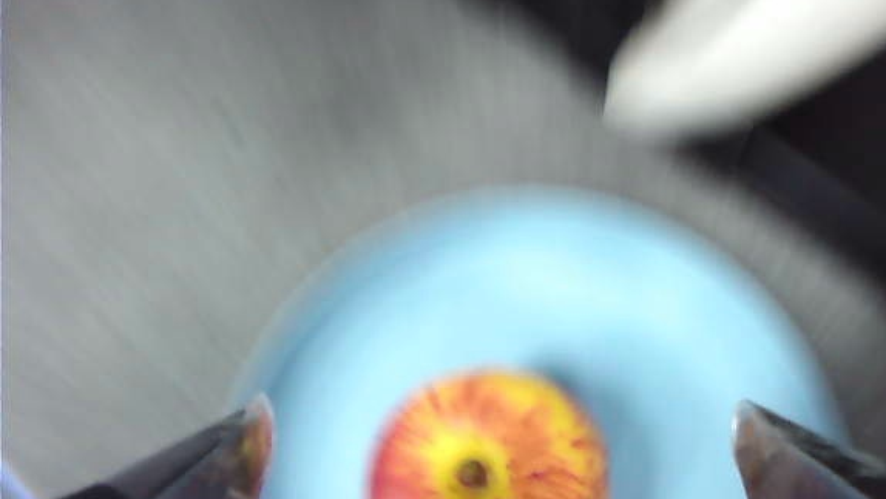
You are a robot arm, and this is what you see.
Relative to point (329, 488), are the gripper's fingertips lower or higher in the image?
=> Higher
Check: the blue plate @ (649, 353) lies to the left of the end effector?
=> No
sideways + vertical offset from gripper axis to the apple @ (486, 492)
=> 0.2 inches left / 1.5 inches down
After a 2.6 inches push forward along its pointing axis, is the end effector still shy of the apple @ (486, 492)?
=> No
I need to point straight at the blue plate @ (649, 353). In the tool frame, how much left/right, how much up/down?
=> 2.0 inches right / 1.6 inches down
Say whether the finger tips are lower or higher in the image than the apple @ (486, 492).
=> Higher
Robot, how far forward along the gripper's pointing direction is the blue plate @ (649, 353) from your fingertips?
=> 4.3 inches
